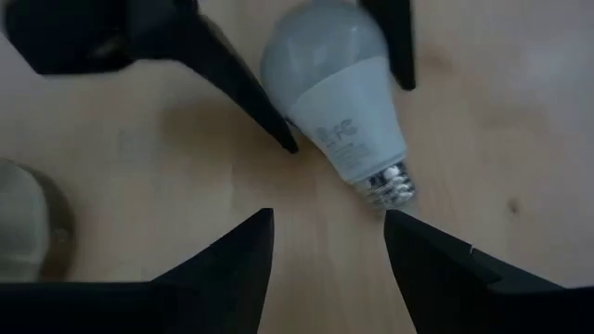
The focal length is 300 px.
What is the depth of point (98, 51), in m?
0.105
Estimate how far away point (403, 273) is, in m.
0.091
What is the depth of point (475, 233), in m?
0.146
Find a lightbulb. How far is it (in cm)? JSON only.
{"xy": [327, 77], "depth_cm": 12.1}
